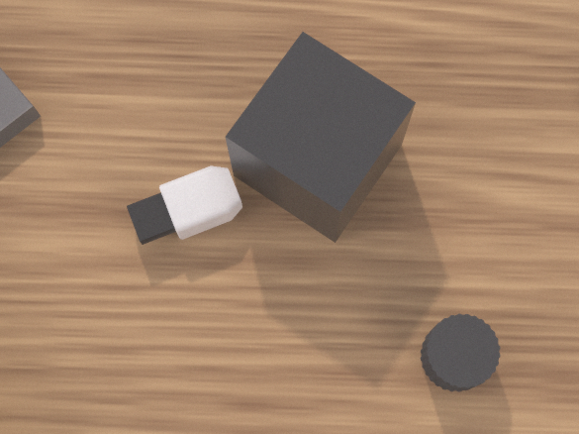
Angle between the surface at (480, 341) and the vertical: 90°
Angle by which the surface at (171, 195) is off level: 0°
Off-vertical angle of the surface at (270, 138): 90°
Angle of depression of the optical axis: 76°
